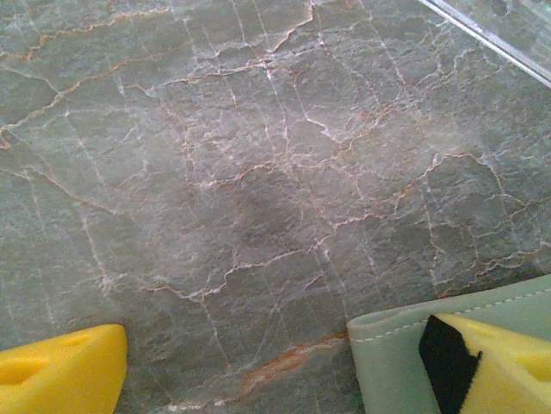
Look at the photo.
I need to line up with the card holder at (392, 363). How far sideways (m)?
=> right by 0.032m
